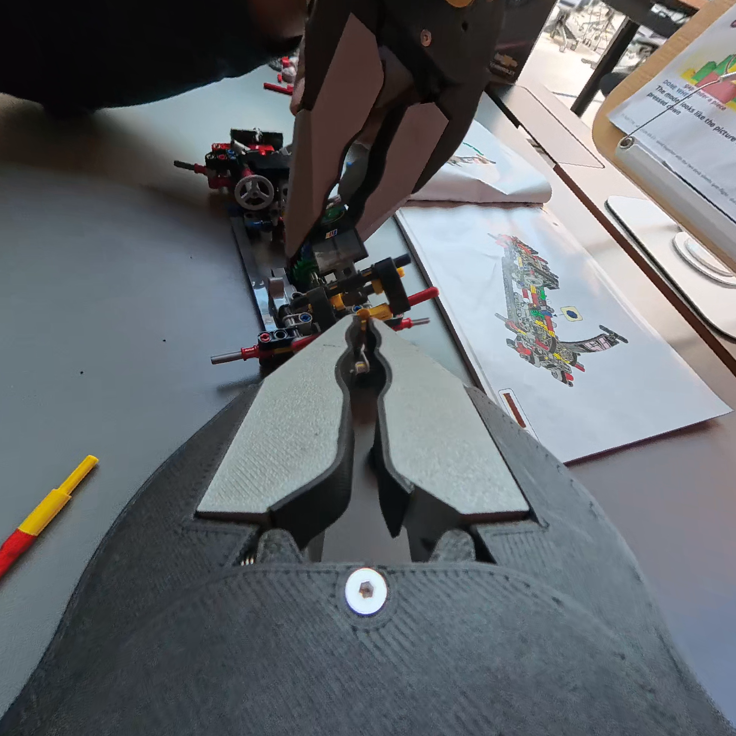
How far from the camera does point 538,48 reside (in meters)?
3.33

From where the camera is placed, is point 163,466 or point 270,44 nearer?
point 163,466

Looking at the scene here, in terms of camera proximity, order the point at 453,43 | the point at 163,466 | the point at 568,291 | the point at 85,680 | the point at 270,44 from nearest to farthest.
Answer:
1. the point at 85,680
2. the point at 163,466
3. the point at 453,43
4. the point at 270,44
5. the point at 568,291

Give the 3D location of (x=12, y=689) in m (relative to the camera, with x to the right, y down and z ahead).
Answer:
(-0.114, 0.103, 0.113)

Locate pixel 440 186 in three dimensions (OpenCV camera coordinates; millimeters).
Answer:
(65, -166, 309)

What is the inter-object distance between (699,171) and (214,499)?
41.7cm

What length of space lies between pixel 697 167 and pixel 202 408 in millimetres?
418

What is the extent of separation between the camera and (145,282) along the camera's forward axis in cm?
20.4

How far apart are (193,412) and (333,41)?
174 millimetres

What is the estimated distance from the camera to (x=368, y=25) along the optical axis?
0.14 m

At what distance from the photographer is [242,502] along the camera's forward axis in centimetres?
6.6

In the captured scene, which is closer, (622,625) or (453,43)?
(622,625)

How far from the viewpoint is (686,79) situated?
30.1 centimetres

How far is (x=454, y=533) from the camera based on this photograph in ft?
0.20

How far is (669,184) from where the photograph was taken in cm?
29.3

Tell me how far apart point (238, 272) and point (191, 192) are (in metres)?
0.09

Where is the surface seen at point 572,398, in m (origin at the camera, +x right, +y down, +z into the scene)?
(0.134, 0.020, 0.232)

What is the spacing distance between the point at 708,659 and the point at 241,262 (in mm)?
324

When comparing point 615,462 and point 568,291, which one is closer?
point 615,462

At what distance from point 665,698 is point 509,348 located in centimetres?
21.5

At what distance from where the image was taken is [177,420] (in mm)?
167

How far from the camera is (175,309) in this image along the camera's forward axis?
7.84 inches

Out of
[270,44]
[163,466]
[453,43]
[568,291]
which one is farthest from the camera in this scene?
[568,291]
